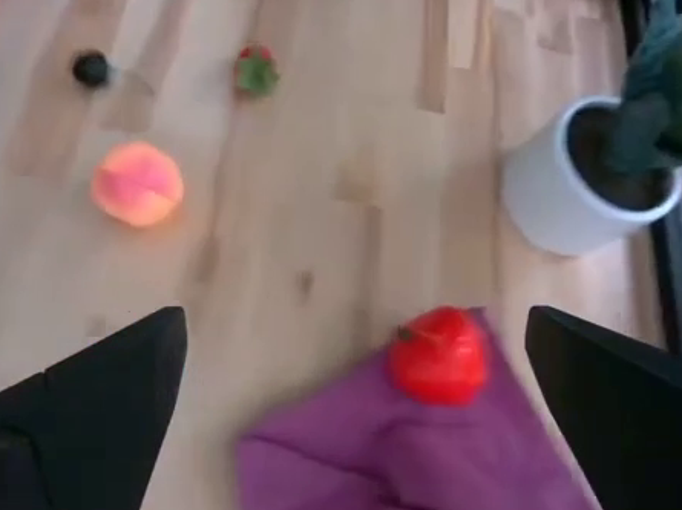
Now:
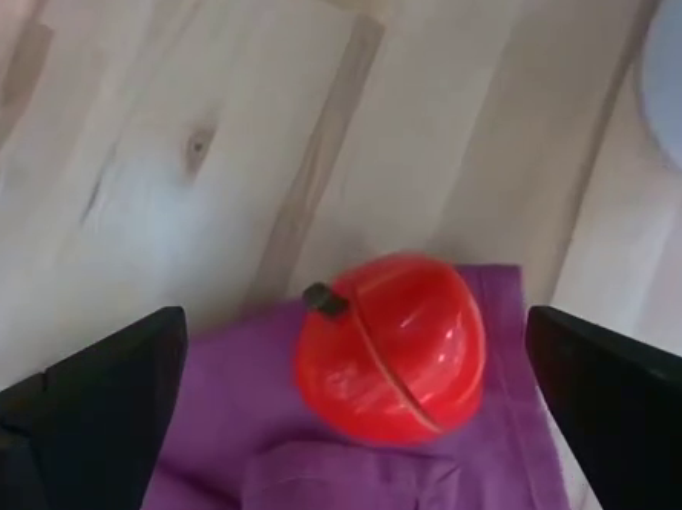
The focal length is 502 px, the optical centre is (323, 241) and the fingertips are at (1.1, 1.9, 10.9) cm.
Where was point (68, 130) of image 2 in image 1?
[237, 289]
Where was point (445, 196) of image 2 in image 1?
[434, 282]
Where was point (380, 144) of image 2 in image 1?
[395, 264]
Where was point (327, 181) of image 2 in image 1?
[374, 288]
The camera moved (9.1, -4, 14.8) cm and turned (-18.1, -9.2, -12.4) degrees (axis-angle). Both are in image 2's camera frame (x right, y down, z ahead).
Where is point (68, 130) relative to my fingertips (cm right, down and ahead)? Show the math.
In image 1: (237, 289)
Lens distortion: small
Corrected for the turn = (237, 289) rotated by (18.1, 9.2, 12.4) degrees = (326, 119)
Shift in x = 326 - 68 = 258 px
Pixels from centre = 326 - 323 = 3 px
Depth = (focal length * move right - pixels from centre * move ahead) / shift = (502 * 9.1 - 3 * 14.8) / 258 = (4568.2 - 44.4) / 258 = 4523.8 / 258 = 17.5 cm
Right of the camera: about -9.0 cm
Down from the camera: about -3.9 cm
Offset = (right, down, depth) - fingertips = (-9.0, -3.9, 17.5) - (1.1, 1.9, 10.9) = (-10.1, -5.8, 6.6) cm
If I closed now, would that point be between the fingertips? no
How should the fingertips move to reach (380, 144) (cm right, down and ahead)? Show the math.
In image 1: (395, 264)
Lens distortion: small
Corrected for the turn = (395, 264) rotated by (18.1, 9.2, 12.4) degrees = (494, 126)
Shift in x = 494 - 380 = 114 px
Pixels from centre = 494 - 323 = 171 px
Depth = (focal length * move right - pixels from centre * move ahead) / shift = (502 * 9.1 - 171 * 14.8) / 114 = (4568.2 - 2530.8) / 114 = 2037.4 / 114 = 17.9 cm
Right of the camera = (x - centre x) * depth / focal length = (380 - 323) * 17.9 / 502 = 2.0 cm
Down from the camera = (y - centre y) * depth / focal length = (144 - 241) * 17.9 / 502 = -3.5 cm
Offset = (right, down, depth) - fingertips = (2.0, -3.5, 17.9) - (1.1, 1.9, 10.9) = (0.9, -5.4, 7.0) cm
If I closed now, would that point be between the fingertips? no
